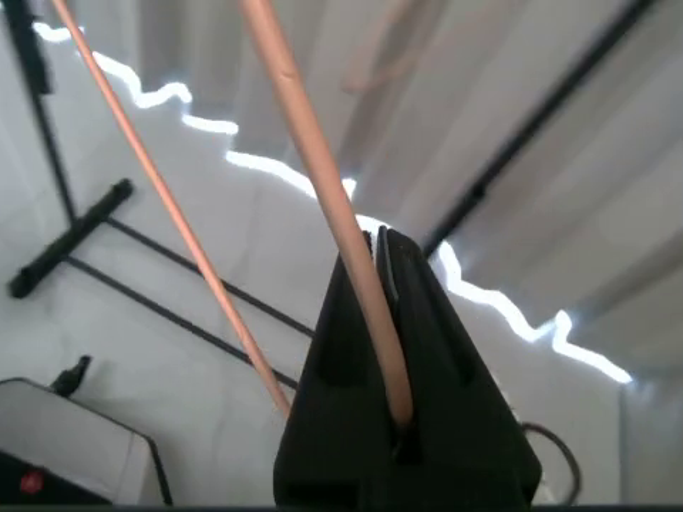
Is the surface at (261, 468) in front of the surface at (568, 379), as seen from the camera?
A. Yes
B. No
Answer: A. Yes
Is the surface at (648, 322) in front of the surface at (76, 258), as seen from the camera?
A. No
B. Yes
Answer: A. No
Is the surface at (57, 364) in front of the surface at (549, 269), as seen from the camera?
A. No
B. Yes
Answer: B. Yes
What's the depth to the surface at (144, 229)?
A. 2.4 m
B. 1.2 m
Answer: B. 1.2 m
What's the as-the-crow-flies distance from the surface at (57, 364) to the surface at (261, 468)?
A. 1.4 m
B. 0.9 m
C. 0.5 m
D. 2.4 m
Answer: C. 0.5 m
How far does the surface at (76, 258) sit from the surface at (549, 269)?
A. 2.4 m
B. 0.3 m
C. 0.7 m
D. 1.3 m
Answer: D. 1.3 m
